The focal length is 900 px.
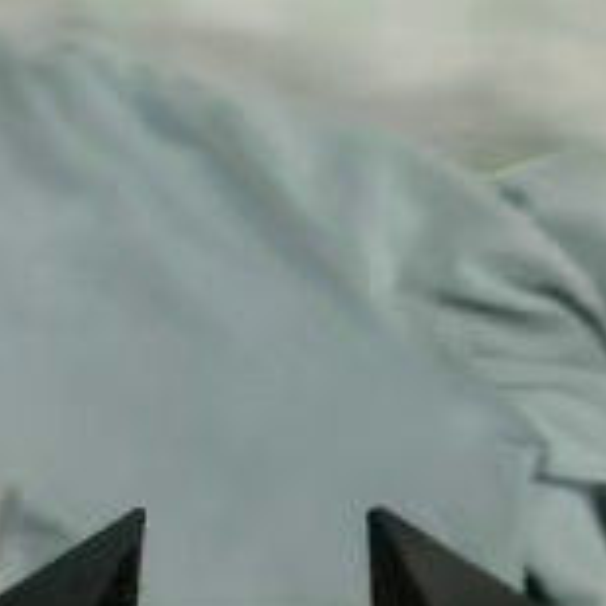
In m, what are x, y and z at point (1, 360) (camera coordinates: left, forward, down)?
(0.096, 0.283, 0.018)

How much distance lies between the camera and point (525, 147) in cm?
38.1

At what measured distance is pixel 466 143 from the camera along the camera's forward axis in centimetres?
37.0

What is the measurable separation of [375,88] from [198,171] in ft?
0.283

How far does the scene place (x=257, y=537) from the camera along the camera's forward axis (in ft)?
0.998

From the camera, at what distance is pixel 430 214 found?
327mm

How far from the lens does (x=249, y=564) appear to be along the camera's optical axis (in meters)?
0.301

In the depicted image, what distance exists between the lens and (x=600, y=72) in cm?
39.7

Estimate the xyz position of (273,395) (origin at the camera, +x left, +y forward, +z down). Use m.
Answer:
(0.010, 0.312, 0.032)

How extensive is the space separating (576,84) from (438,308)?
0.429 ft

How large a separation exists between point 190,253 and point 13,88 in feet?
0.258

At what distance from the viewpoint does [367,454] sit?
318 mm

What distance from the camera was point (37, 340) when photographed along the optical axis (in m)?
0.288

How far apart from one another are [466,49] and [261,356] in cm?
15.6

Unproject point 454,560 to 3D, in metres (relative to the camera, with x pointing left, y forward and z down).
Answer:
(-0.028, 0.163, 0.047)

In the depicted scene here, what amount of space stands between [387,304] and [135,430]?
9.9 centimetres

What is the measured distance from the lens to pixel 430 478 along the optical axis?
1.051ft

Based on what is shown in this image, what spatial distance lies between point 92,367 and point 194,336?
0.119 ft
